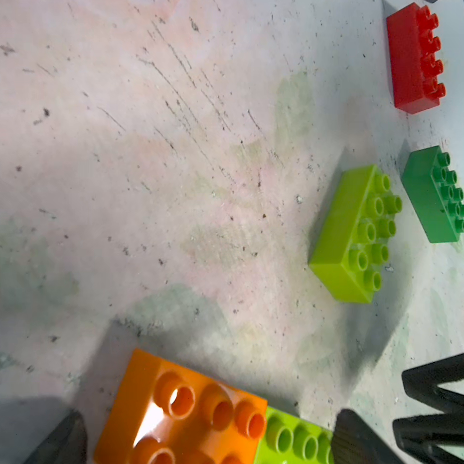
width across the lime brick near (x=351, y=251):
36mm
